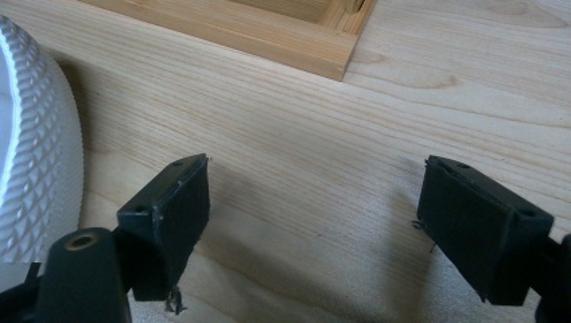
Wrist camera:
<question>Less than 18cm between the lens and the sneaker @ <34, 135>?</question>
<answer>yes</answer>
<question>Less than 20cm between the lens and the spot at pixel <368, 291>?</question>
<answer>yes</answer>
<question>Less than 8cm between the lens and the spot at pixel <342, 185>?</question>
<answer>no</answer>
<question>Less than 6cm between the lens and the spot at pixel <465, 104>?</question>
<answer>no</answer>
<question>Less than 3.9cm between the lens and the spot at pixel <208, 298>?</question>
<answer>no</answer>
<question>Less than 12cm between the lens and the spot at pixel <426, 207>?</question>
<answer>yes</answer>
